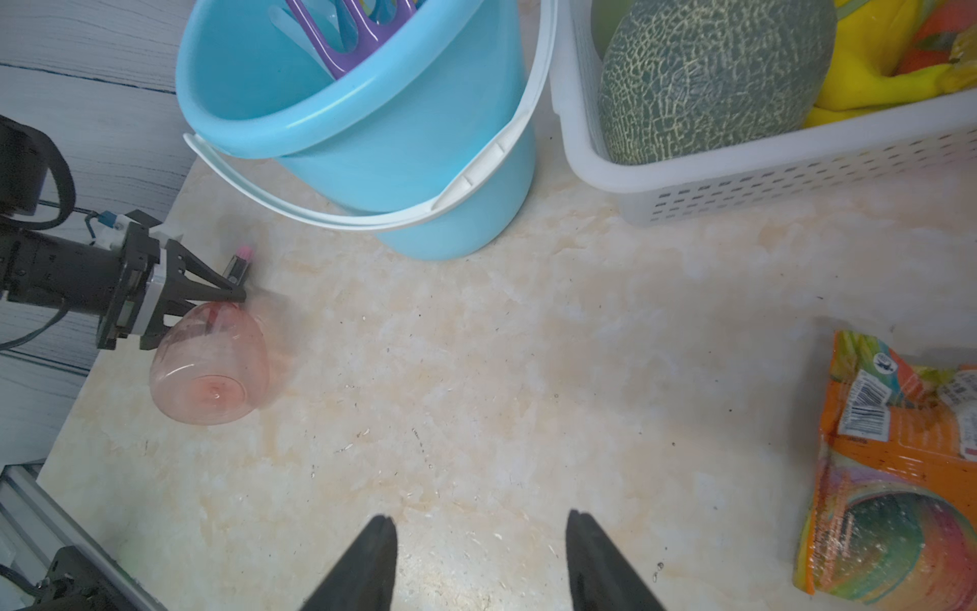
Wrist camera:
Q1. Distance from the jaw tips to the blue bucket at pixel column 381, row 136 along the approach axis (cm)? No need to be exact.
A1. 12 cm

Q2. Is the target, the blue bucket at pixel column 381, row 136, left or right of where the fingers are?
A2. left

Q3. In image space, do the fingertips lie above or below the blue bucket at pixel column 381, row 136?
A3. below

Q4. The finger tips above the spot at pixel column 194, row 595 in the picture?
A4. yes

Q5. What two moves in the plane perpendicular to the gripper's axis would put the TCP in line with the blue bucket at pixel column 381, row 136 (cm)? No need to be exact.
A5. left: 5 cm, then up: 9 cm

